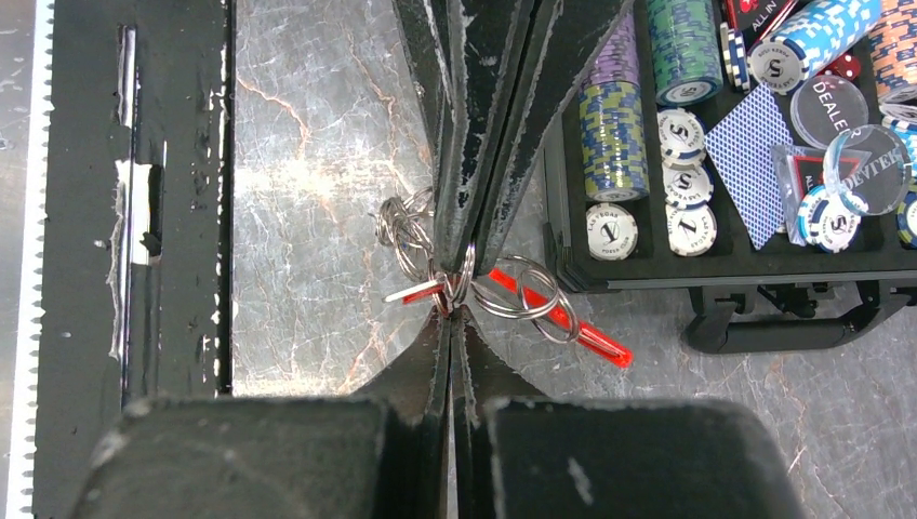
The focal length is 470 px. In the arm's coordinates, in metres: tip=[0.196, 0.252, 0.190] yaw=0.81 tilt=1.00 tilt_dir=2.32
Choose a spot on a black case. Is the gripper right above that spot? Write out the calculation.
Black case: pixel (787, 273)
Where the gripper would land: (428, 313)
Gap right in the picture ~ 0.221 m
Gap up in the picture ~ 0.024 m
Picture right, in the arm's axes = (cos(yaw), sin(yaw)) = (cos(0.81), sin(0.81)) = (0.689, 0.724)
Picture up, in the arm's axes = (-sin(yaw), cos(yaw)) = (-0.724, 0.689)
Move = gap right * picture right + gap up * picture up = 0.221 * (0.689, 0.724) + 0.024 * (-0.724, 0.689) = (0.135, 0.177) m
Goal = tip + move = (0.196, 0.252) + (0.135, 0.177) = (0.331, 0.429) m
Distance to move = sqrt(0.135**2 + 0.177**2) = 0.223 m
Lined up (within 0.02 m)? 0.223 >= 0.02, so no
